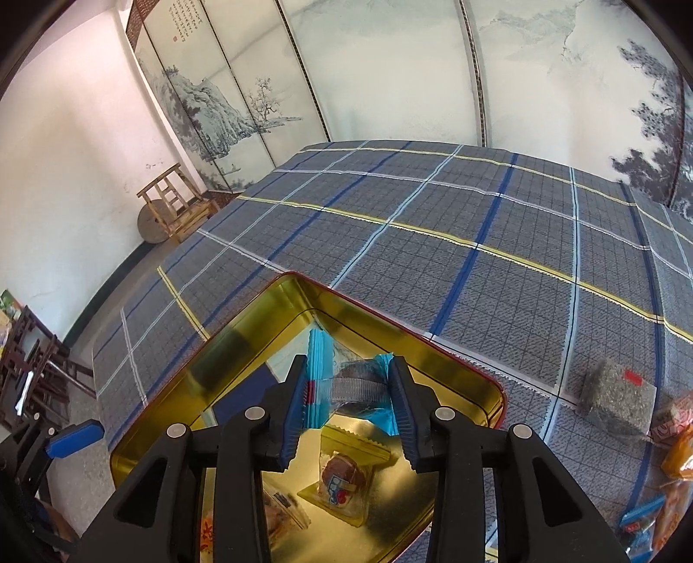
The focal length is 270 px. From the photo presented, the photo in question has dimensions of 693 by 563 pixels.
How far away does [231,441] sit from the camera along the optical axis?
0.202ft

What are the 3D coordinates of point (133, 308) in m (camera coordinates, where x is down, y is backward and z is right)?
(0.025, -0.347, -0.366)

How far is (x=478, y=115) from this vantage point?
17.55 inches

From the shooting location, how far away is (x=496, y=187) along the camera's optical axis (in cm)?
28.7

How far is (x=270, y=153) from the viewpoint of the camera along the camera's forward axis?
108.8 centimetres

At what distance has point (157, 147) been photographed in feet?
6.422

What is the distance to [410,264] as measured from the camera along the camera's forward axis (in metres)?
0.239

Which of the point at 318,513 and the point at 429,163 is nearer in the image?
the point at 318,513

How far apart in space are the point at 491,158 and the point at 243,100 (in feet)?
3.599

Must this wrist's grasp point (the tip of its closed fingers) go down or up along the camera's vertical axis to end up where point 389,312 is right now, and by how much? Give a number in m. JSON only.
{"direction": "up", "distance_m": 0.022}

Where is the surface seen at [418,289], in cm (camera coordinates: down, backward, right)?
(-0.3, -21.7, 5.9)

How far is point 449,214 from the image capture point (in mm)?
273

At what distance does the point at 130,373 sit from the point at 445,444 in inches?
14.22

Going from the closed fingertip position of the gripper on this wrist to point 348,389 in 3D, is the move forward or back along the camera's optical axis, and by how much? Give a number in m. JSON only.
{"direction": "back", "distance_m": 0.022}

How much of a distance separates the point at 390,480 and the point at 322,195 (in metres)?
0.368

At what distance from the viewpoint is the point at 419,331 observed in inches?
7.53

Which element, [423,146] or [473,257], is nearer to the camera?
[473,257]

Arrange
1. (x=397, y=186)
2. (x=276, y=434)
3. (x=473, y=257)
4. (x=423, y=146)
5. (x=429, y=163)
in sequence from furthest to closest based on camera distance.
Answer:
(x=423, y=146), (x=429, y=163), (x=397, y=186), (x=473, y=257), (x=276, y=434)

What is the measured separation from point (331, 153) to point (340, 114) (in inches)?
10.80

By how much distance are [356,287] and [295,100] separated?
2.729ft

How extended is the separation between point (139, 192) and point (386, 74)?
6.181ft

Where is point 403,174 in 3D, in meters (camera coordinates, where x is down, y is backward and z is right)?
(-0.177, -0.362, 0.084)

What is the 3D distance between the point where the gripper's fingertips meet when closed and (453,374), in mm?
57

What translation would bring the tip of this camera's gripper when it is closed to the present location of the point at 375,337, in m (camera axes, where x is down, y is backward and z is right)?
(-0.007, -0.047, 0.018)

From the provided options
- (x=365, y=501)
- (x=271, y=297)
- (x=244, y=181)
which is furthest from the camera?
(x=244, y=181)

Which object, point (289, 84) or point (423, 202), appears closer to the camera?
point (423, 202)

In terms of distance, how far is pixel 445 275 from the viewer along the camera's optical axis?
219mm
